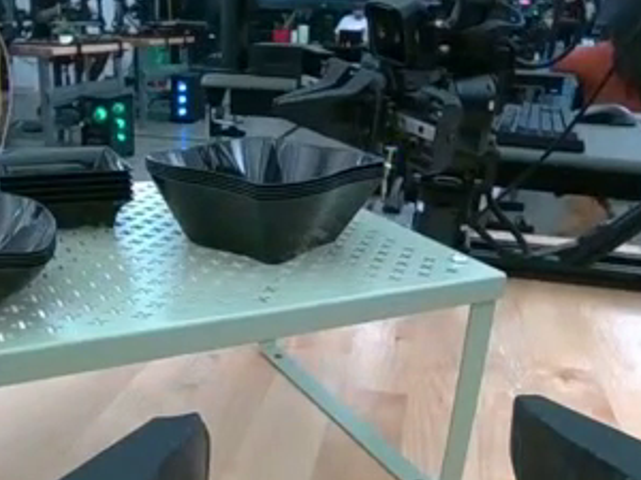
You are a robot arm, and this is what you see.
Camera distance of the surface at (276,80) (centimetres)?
about 122.8 cm
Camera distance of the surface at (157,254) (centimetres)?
about 31.7 cm
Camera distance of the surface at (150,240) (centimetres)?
about 33.7 cm
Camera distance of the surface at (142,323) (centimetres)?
about 24.6 cm
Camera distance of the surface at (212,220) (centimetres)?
about 31.9 cm
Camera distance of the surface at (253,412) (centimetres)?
about 45.3 cm
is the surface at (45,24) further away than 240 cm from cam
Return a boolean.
true
